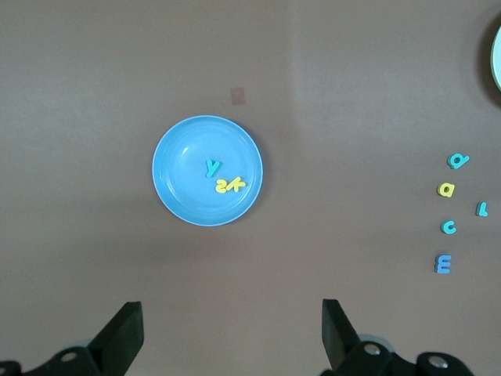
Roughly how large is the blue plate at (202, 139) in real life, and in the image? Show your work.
Actual size: about 19.8 cm
Edges: (167, 131), (247, 210)
Size in the image = sqrt((247 - 167)^2 + (210 - 131)^2) = 112 px
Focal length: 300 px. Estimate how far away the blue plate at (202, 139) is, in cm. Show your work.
Distance from the camera = focal length * actual size / size in the image = 300 * 19.8 / 112 = 53.0 cm
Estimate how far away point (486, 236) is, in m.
0.570
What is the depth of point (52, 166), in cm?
56.8
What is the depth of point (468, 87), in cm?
53.3
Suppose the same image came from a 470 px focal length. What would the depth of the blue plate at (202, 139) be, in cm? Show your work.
Distance from the camera = focal length * actual size / size in the image = 470 * 19.8 / 112 = 83.1 cm
